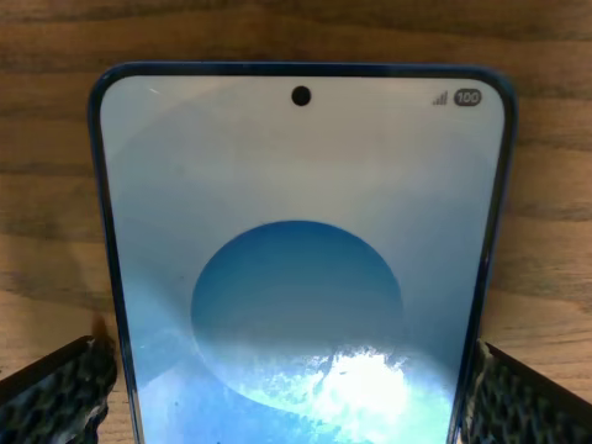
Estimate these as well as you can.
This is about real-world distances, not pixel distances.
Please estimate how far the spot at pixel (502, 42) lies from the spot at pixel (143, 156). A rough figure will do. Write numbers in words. seven centimetres
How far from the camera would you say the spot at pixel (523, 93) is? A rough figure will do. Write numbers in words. eight centimetres
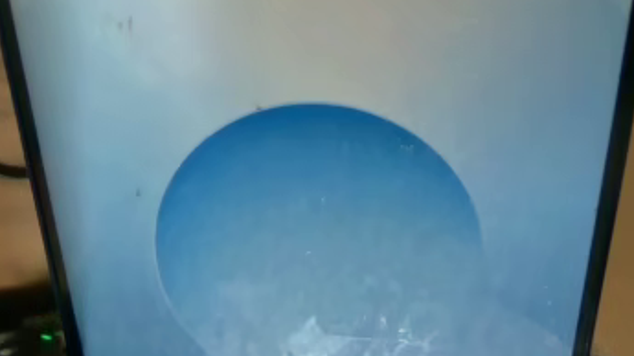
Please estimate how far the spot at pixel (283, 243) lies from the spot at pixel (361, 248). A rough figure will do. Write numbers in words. one centimetre
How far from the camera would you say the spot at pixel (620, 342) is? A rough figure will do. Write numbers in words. eighty centimetres
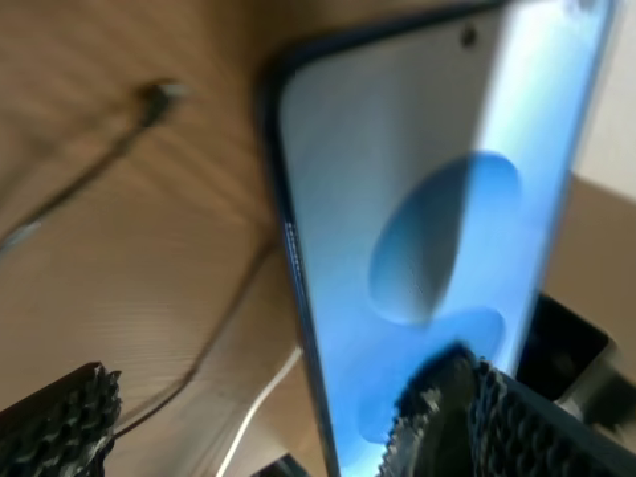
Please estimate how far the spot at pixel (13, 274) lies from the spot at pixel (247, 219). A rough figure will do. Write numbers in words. seventeen centimetres
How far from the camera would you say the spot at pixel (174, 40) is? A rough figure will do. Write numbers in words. twenty-one centimetres
